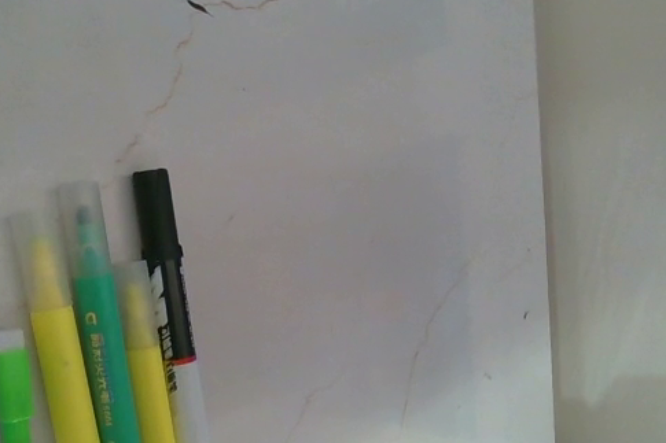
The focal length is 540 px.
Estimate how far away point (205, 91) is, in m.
0.256
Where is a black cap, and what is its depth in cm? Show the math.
Location: (151, 184)
Edges: (150, 171), (163, 259)
Size in pixels = √((163 − 150)² + (259 − 171)²) = 89 px
Physical size ≈ 3.7 cm
Distance = focal length × physical size ÷ size in pixels = 540 × 3.7 ÷ 89 = 22.4 cm
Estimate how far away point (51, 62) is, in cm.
20.4
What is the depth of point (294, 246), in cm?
29.8
